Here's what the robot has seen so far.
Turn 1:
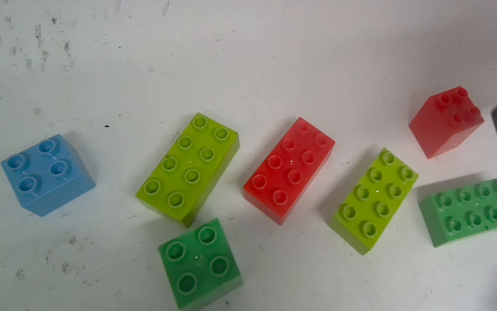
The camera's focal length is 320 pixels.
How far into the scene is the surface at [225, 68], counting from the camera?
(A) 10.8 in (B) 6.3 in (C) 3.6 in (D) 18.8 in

(A) 10.8 in

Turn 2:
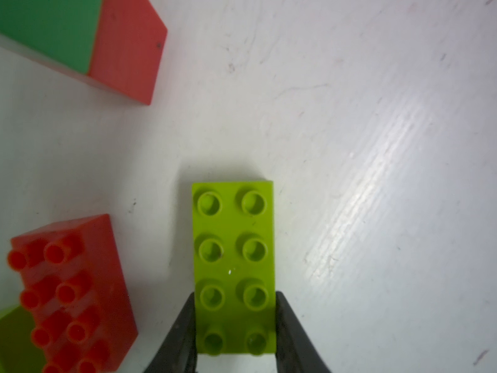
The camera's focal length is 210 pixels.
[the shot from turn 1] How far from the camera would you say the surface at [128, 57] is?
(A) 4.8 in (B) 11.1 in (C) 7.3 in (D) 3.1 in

(B) 11.1 in

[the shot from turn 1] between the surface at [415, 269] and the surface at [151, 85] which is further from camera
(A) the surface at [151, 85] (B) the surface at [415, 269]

(A) the surface at [151, 85]

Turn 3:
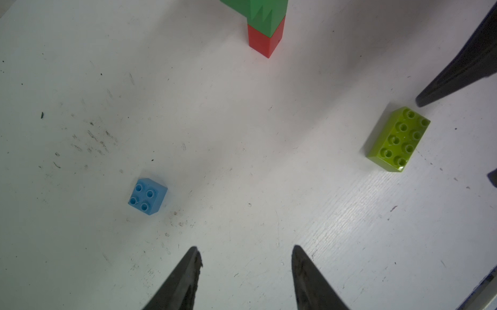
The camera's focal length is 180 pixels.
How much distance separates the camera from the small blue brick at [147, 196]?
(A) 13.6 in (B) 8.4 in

(B) 8.4 in

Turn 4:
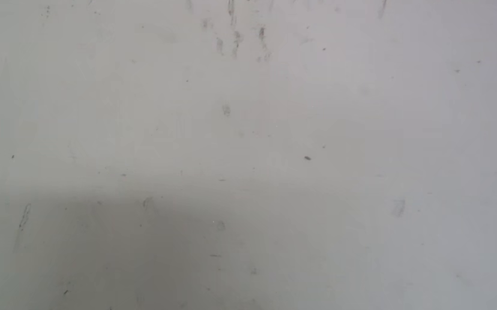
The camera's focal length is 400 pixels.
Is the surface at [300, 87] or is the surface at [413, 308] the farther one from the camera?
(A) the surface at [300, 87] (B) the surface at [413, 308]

(A) the surface at [300, 87]

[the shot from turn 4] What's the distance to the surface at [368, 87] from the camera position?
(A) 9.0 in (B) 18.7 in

(A) 9.0 in

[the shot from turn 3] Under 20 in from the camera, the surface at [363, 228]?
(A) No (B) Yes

(B) Yes

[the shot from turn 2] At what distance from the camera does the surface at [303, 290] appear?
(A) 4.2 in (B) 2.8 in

(A) 4.2 in

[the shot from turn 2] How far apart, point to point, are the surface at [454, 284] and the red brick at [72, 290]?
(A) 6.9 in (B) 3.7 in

(A) 6.9 in

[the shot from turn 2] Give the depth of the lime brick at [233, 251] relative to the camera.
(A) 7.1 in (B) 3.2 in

(B) 3.2 in

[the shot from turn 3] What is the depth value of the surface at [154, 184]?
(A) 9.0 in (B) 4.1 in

(A) 9.0 in

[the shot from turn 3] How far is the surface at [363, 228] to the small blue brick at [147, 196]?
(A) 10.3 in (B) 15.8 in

(A) 10.3 in

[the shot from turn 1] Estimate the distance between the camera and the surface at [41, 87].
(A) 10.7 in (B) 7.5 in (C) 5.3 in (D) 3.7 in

(A) 10.7 in

